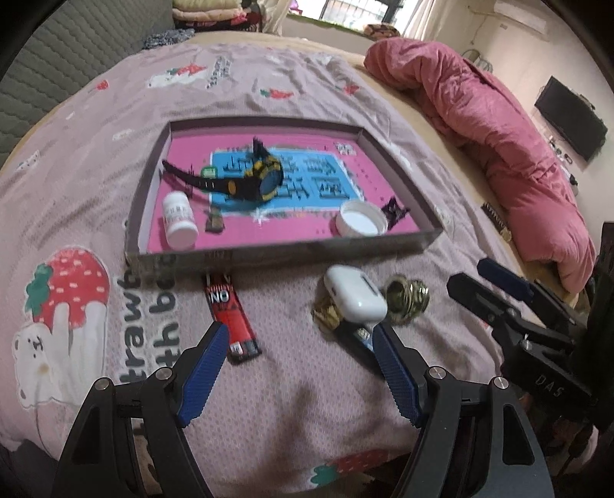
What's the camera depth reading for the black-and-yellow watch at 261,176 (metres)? ~0.197 m
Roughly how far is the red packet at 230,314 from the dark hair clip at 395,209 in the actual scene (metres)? ~0.205 m
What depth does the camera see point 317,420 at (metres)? ~0.148 m
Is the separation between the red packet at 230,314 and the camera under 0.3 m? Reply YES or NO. YES
